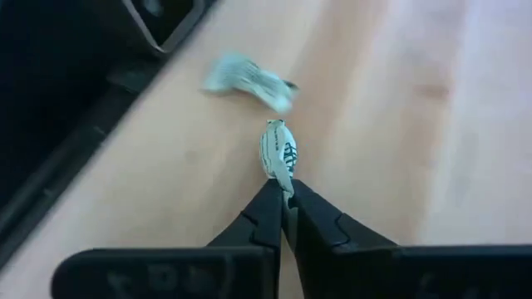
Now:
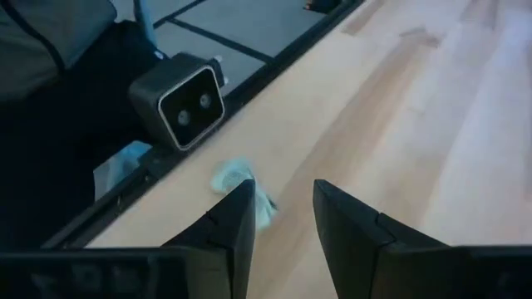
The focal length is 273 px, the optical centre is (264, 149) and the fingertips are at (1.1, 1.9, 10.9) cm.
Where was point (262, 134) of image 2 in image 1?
[252, 20]
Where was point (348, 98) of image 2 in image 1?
out of view
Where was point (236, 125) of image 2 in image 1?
[217, 17]
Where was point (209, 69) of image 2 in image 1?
out of view
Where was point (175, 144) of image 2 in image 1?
[152, 45]
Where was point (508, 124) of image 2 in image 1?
out of view
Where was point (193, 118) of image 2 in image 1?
[164, 5]
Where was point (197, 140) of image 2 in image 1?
[178, 39]
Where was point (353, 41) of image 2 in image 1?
out of view
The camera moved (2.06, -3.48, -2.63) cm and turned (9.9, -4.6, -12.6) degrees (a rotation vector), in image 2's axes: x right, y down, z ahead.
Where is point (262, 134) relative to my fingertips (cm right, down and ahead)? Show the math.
Same point in image 1: (252, 20)
Lens distortion: small
Without the rotation = (252, 20) rotated by (-9.9, 4.6, 12.6) degrees = (296, 76)
Parallax in y = 76 - 134 = -58 px
Pixels from centre = 76 - 149 = -73 px
Depth = (focal length * move down - pixels from centre * move ahead) / parallax = (273 * (-3.48) - (-73) * (-2.63)) / (-58) = (-950.04 - 191.99) / (-58) = -1142.03 / (-58) = 19.7 cm
Right of the camera = (x - centre x) * depth / focal length = (262 - 264) * 19.7 / 273 = -0.1 cm
Down from the camera = (y - centre y) * depth / focal length = (134 - 149) * 19.7 / 273 = -1.1 cm
From the fingertips = (right, down, depth) - fingertips = (-0.1, -1.1, 19.7) - (1.1, 1.9, 10.9) = (-1.2, -3.0, 8.8) cm
Is that point where the fingertips would close? no
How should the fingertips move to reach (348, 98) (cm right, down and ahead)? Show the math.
Same point in image 1: out of view, so can't triangulate
Depth: about 21.4 cm
Right of the camera = (x - centre x) * depth / focal length = (348 - 264) * 21.4 / 273 = 6.6 cm
Down from the camera = (y - centre y) * depth / focal length = (98 - 149) * 21.4 / 273 = -4.0 cm
From the fingertips = (right, down, depth) - fingertips = (6.6, -4.0, 21.4) - (1.1, 1.9, 10.9) = (5.5, -5.9, 10.5) cm
Is that point where the fingertips would close? no
